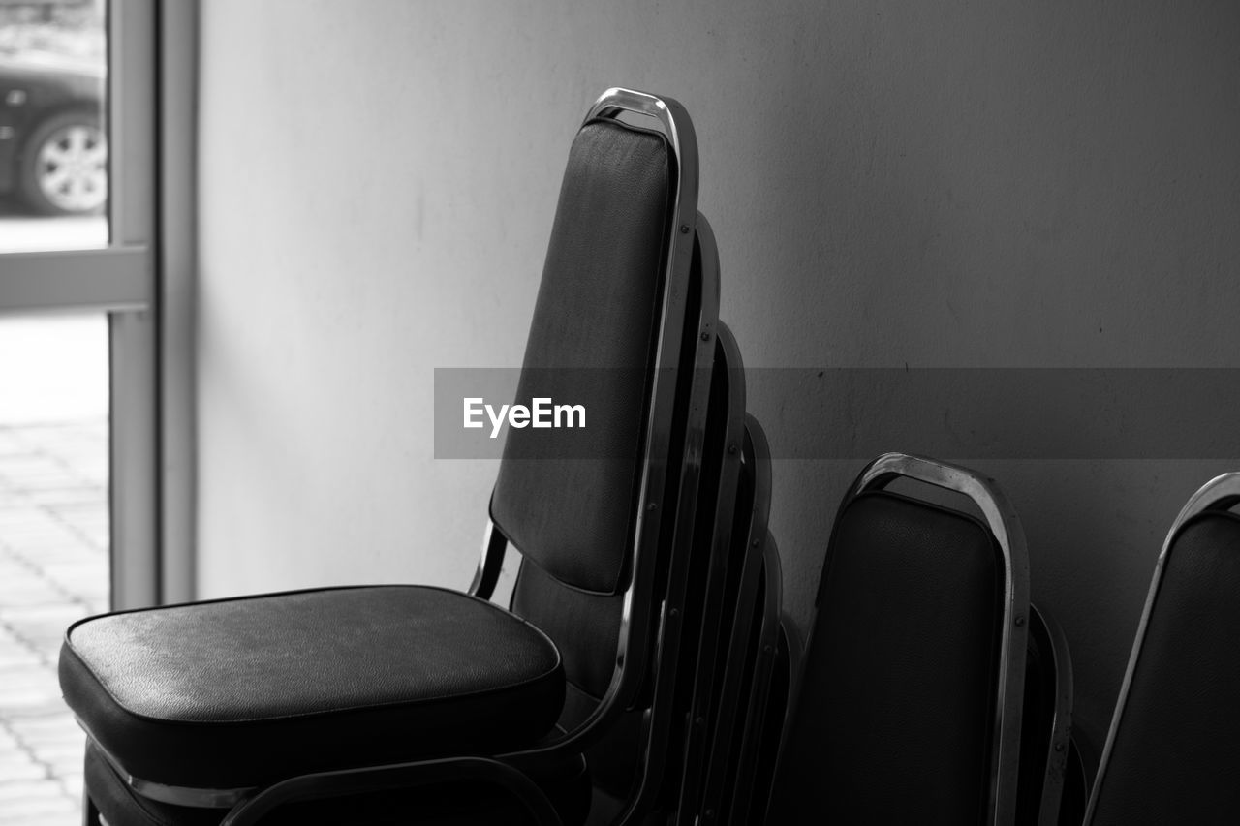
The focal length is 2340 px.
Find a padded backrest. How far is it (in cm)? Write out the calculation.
Location: (592, 362)
Endpoints: (562, 582), (621, 124)
Apparent span = √((621 - 562)² + (582 - 124)²) = 462 px
True span ≈ 42.2 cm
Depth = focal length · true span / apparent span = 2340 · 42.2 / 462 = 213.7 cm
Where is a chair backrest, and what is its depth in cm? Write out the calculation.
Location: (630, 437)
Endpoints: (596, 779), (640, 94)
Apparent span = √((640 - 596)² + (779 - 94)²) = 686 px
True span ≈ 62.0 cm
Depth = focal length · true span / apparent span = 2340 · 62.0 / 686 = 211.5 cm
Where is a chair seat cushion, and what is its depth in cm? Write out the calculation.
Location: (309, 683)
Endpoints: (67, 693), (562, 671)
Apparent span = √((562 - 67)² + (693 - 671)²) = 495 px
True span ≈ 43.2 cm
Depth = focal length · true span / apparent span = 2340 · 43.2 / 495 = 204.2 cm
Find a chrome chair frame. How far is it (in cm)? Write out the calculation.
Location: (713, 579)
Endpoints: (680, 817), (728, 330)
Apparent span = √((728 - 680)² + (817 - 330)²) = 489 px
True span ≈ 44.0 cm
Depth = focal length · true span / apparent span = 2340 · 44.0 / 489 = 210.6 cm
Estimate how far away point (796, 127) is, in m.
2.19
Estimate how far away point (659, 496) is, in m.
2.07
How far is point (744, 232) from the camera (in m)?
2.27
